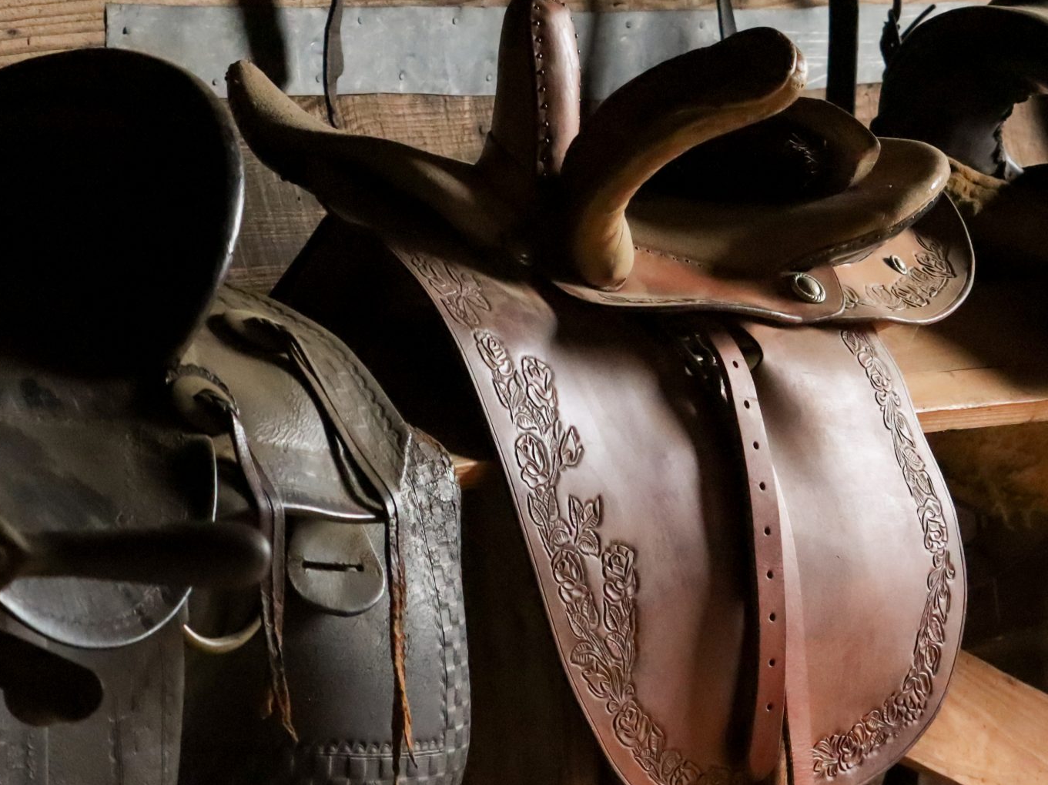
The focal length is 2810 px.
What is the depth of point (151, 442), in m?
1.75
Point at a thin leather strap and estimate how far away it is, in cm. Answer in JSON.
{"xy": [373, 480], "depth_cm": 183.8}
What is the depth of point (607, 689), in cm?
193.5
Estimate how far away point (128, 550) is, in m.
1.53
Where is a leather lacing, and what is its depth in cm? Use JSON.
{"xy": [270, 531], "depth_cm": 176.8}
